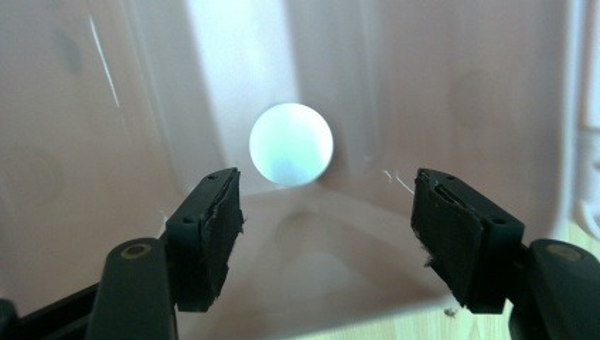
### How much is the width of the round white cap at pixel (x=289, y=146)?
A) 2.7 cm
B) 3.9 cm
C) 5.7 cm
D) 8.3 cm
B

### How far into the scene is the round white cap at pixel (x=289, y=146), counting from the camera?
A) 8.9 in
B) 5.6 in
B

